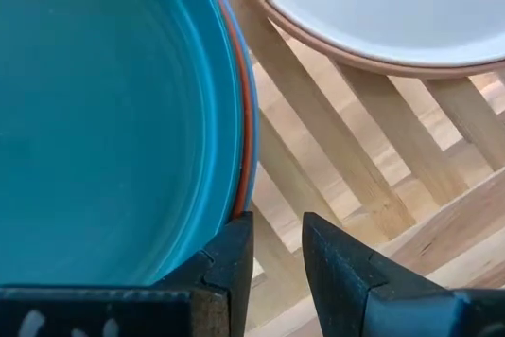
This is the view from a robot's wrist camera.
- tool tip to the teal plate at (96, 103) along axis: 1.4 inches
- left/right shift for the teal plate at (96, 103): Left 3.0 inches
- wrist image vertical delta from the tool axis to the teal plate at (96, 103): Up 1.5 inches
